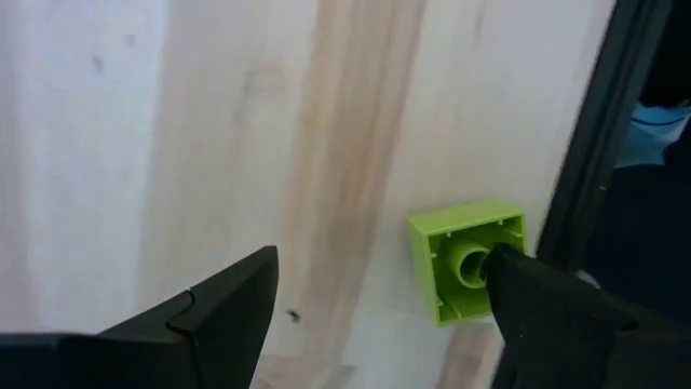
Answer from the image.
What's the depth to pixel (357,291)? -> About 12.5 centimetres from the camera.
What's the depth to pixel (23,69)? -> About 10.0 centimetres from the camera.
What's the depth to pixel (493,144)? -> About 11.8 centimetres from the camera.
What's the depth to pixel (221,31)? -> About 10.3 centimetres from the camera.
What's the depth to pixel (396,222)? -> About 12.1 centimetres from the camera.
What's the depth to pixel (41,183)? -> About 10.7 centimetres from the camera.
